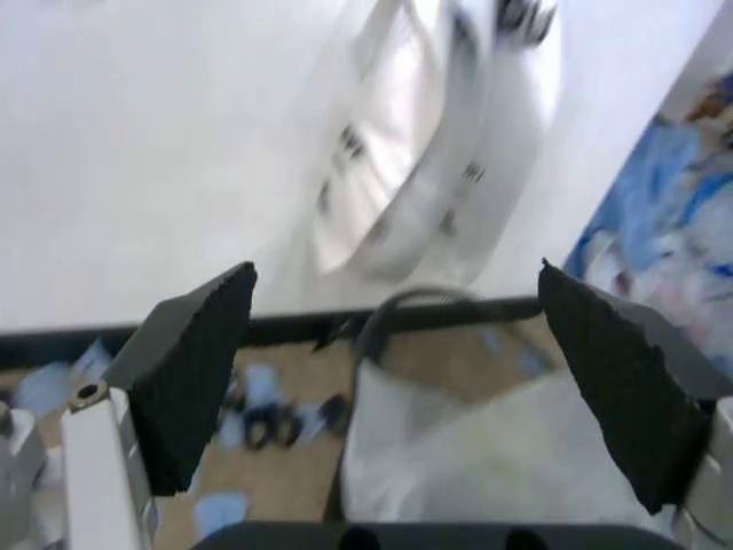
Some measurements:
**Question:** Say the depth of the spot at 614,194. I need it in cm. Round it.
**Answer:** 92

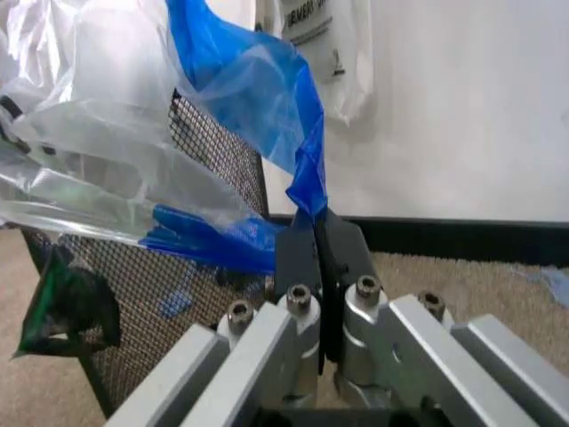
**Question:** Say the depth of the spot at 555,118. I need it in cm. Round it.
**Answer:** 35

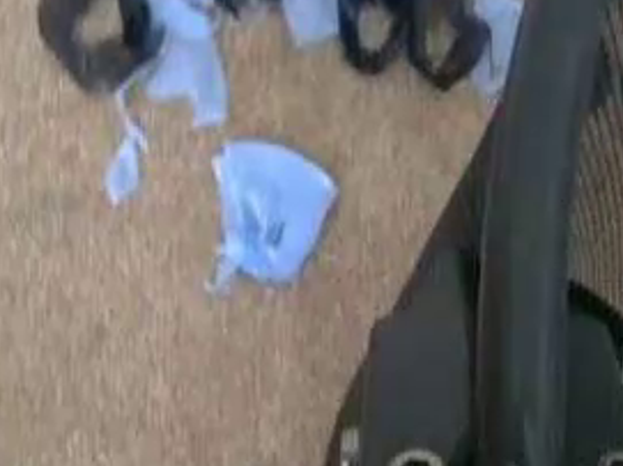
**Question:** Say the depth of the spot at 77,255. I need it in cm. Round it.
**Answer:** 39

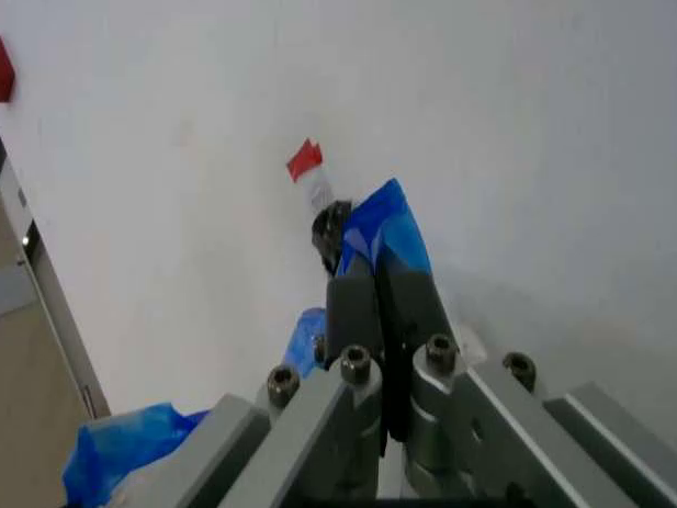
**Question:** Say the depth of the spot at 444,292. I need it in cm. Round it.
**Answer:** 46

